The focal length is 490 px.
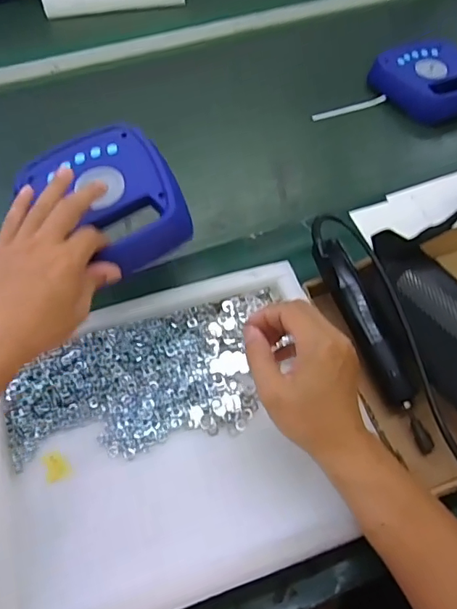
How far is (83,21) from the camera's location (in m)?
1.011

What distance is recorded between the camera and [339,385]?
0.408m

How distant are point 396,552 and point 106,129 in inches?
19.71

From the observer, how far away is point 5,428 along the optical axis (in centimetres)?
48.3

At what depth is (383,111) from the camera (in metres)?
0.787

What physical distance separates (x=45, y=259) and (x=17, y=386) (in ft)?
0.549

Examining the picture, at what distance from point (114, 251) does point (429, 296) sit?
341 millimetres

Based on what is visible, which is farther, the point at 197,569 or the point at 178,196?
the point at 178,196

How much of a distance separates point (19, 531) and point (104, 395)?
138mm

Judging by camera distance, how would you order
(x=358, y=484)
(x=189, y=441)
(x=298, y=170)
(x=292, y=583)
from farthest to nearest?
(x=298, y=170) → (x=189, y=441) → (x=292, y=583) → (x=358, y=484)

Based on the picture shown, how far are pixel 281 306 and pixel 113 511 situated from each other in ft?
0.796

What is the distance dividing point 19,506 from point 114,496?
8.2cm

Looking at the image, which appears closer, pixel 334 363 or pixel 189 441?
pixel 334 363

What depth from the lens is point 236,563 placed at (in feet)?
1.457

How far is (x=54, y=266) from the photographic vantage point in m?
0.406

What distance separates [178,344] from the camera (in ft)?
1.765

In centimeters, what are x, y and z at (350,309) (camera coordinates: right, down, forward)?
(13.5, 0.5, 54.5)

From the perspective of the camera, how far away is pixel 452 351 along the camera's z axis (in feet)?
1.711

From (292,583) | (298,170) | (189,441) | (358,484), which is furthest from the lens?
(298,170)

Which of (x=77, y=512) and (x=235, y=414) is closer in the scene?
(x=77, y=512)

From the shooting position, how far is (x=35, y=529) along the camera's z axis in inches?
17.30

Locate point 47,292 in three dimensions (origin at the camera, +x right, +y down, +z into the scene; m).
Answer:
(-0.146, -0.010, 0.400)

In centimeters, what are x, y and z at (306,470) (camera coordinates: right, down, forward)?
(7.4, 15.6, 47.0)
